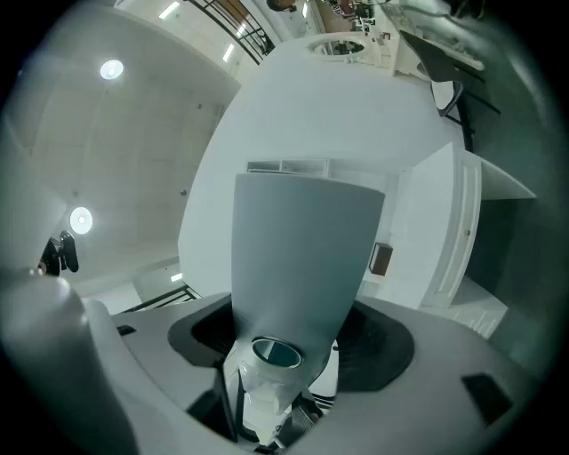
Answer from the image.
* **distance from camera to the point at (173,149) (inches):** 108.3
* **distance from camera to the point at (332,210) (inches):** 2.5
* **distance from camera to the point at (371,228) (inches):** 2.5
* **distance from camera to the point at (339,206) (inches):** 2.5
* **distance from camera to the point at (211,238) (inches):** 64.2
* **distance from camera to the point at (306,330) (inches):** 2.9
